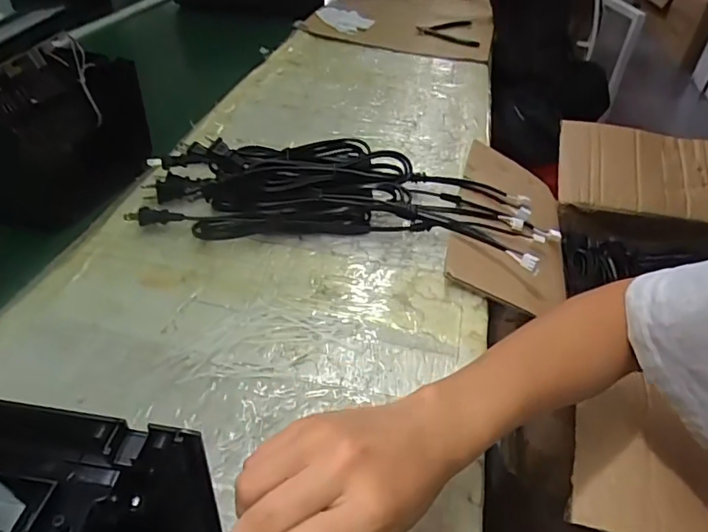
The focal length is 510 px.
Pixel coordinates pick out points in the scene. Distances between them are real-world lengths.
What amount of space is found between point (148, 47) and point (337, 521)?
135.3 cm

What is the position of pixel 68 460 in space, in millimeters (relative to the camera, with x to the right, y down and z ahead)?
(-137, 93, 246)

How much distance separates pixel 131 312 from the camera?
453 mm

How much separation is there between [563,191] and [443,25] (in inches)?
22.21

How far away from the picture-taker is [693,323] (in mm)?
321

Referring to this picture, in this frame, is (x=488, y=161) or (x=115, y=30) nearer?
(x=488, y=161)

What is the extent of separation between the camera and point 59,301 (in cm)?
45.1

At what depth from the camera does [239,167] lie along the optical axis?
1.930 feet

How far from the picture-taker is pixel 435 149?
73.7 centimetres

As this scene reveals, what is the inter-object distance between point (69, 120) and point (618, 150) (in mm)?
766

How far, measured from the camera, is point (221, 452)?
0.36 m

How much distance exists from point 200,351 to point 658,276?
35.9 cm

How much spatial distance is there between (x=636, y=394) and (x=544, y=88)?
1018mm

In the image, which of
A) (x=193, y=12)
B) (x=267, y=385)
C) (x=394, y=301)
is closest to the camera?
(x=267, y=385)

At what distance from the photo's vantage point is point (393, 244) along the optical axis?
1.835 feet

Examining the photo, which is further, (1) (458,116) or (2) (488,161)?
(1) (458,116)

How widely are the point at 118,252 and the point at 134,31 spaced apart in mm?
992

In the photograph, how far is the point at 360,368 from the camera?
16.69 inches

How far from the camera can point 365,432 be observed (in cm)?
25.9

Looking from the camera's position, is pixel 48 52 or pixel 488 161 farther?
pixel 488 161

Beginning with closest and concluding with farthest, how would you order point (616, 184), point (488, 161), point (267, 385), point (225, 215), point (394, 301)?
point (267, 385) < point (394, 301) < point (225, 215) < point (488, 161) < point (616, 184)

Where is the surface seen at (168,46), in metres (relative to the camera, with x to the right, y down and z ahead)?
(-0.461, -0.545, 1.277)

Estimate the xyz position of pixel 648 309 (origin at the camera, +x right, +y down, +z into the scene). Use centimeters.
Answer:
(20.5, 3.0, 35.8)
